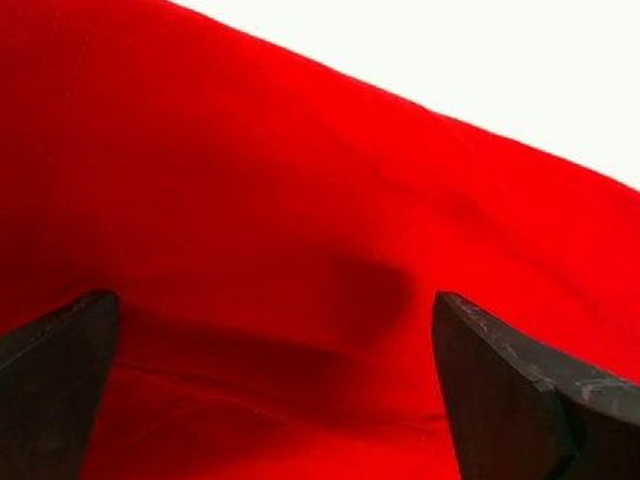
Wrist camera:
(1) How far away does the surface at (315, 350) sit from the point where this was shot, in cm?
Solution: 16.1 cm.
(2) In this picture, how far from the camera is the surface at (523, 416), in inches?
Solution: 3.6 in.
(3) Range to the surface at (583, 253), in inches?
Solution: 7.2 in.
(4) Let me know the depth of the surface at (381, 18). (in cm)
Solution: 14.1 cm.
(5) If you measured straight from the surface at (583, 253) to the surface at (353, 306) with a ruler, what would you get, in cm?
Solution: 7.8 cm.
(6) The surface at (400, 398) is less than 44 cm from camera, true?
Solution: Yes.
